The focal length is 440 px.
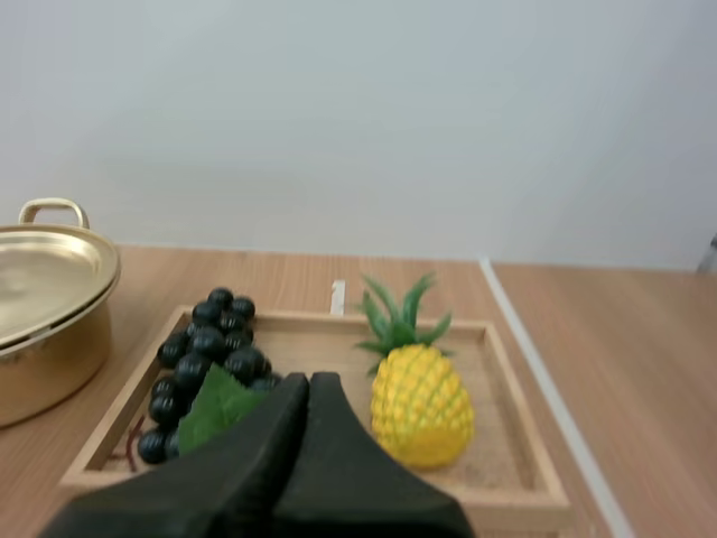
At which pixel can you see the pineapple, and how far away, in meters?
[418,398], 0.230 meters

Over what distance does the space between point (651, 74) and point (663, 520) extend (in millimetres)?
377

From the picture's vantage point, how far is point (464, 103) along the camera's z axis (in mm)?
415

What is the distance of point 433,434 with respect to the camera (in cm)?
22.6

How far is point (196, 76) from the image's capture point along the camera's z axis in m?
0.403

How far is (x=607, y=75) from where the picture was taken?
0.403 meters

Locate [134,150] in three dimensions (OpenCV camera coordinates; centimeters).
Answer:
(-23.1, -12.5, 43.9)

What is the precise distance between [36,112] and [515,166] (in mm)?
480

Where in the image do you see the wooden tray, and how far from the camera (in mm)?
[519,417], 275 mm

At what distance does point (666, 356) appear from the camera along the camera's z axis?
36.8cm

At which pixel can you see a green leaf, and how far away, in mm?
(220, 409), 223 mm

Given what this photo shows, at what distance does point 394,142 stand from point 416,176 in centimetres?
4.2

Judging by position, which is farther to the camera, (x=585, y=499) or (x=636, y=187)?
(x=636, y=187)

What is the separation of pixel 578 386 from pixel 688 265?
0.295m

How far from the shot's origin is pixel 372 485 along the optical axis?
0.059 meters

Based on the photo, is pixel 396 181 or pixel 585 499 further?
pixel 396 181

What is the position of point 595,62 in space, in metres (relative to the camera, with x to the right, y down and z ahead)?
(0.216, -0.195, 0.396)

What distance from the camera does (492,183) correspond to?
456 millimetres

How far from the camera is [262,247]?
0.495 metres

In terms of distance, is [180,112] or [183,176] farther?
[183,176]
